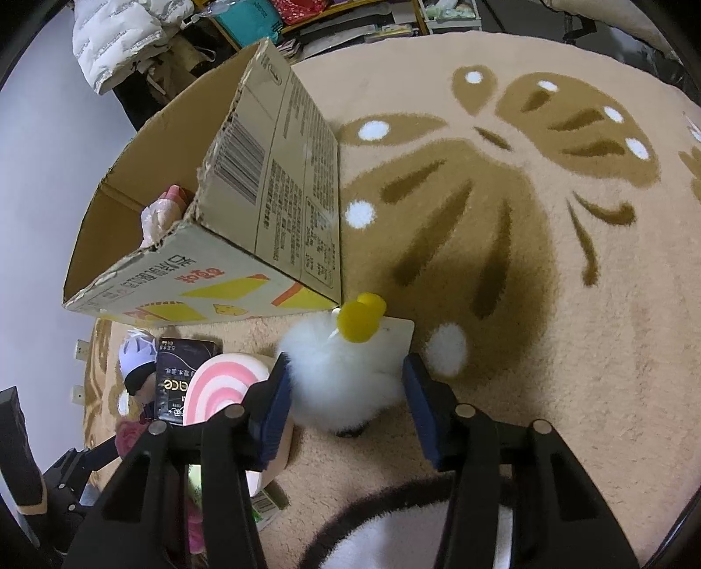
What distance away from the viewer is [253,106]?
8.7 centimetres

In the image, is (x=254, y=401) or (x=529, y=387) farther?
(x=529, y=387)

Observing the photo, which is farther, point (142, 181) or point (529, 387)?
point (142, 181)

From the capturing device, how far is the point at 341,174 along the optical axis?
0.624 feet

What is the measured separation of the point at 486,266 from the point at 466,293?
0.019 metres

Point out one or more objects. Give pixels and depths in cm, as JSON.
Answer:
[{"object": "box", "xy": [274, 175], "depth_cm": 10.3}, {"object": "white fluffy pom toy", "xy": [337, 372], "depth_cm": 9.9}]

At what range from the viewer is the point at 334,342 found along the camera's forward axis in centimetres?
10.4

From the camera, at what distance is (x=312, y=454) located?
0.136 metres

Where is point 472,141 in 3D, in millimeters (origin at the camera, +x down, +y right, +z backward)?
(-107, 88, -158)

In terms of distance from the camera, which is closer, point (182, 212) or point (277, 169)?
point (277, 169)

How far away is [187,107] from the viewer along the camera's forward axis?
0.140m

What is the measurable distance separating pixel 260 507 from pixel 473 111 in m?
0.314

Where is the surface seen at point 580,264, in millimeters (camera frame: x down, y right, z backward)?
(-14, 130, -110)

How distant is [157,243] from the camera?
0.229 feet

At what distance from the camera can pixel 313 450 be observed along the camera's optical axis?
5.39 inches

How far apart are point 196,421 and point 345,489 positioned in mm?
89

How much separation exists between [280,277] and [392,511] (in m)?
0.135

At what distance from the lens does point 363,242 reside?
0.547 feet
